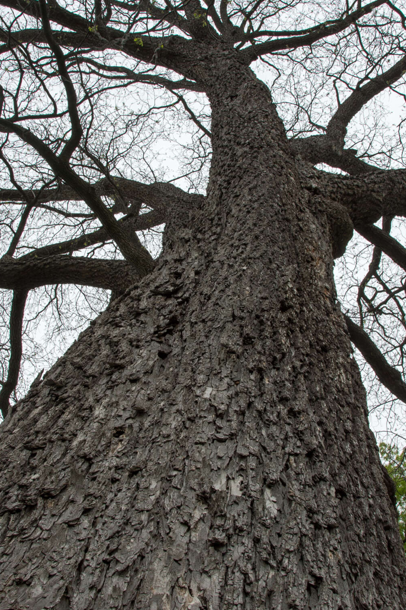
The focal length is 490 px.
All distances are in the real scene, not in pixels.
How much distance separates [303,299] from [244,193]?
79cm

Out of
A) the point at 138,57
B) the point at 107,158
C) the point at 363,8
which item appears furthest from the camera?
the point at 363,8

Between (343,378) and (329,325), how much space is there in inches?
10.7

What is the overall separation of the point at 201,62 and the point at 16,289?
2580mm

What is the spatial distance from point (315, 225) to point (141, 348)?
4.33 feet

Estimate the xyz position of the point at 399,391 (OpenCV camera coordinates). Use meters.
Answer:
(1.64, 0.73, 4.07)

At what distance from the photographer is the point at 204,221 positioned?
8.49 feet

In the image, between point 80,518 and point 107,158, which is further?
point 107,158

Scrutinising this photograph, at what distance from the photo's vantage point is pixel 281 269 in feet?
6.79

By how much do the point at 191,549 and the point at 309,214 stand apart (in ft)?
6.65

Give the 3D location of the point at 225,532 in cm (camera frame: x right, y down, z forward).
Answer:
(5, 53, 111)

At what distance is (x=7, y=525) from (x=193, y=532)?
18.3 inches

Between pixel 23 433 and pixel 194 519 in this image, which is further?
pixel 23 433

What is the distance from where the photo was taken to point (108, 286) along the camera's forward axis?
3.24m

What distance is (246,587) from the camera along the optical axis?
1.02m

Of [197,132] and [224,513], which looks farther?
[197,132]

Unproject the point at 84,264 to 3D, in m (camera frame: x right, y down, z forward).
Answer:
(-0.78, -0.26, 3.23)

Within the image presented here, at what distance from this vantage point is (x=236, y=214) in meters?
2.42

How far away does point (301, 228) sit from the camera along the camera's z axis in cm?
248

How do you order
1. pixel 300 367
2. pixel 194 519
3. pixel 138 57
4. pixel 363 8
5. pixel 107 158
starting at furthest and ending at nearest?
pixel 363 8 > pixel 138 57 > pixel 107 158 > pixel 300 367 > pixel 194 519

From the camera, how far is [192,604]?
37.6 inches

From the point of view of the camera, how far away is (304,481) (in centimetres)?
133

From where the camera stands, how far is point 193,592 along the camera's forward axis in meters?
0.98
